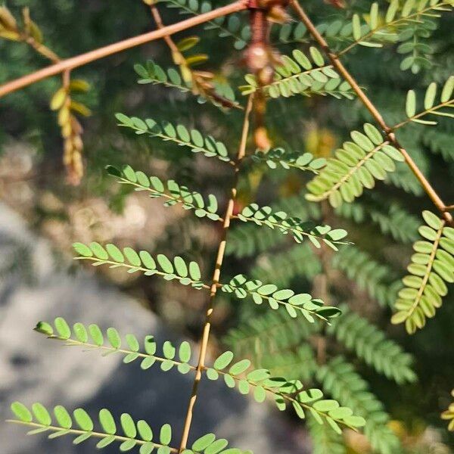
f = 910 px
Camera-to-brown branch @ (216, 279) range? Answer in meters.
0.178
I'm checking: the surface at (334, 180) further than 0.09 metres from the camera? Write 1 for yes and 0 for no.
1
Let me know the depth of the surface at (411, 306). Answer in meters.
0.176
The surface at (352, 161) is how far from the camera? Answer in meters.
0.177
